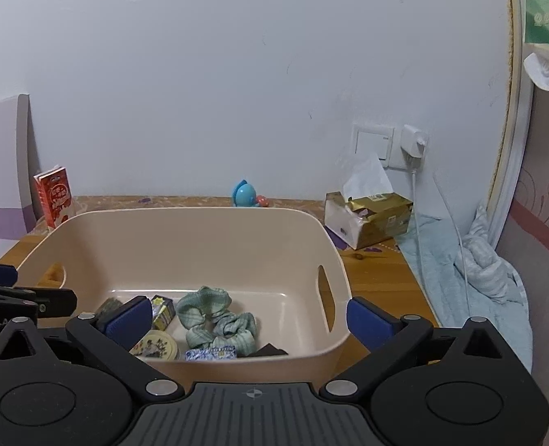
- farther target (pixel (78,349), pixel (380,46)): pixel (380,46)
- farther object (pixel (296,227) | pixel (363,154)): pixel (363,154)
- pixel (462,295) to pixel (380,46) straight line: 492 millimeters
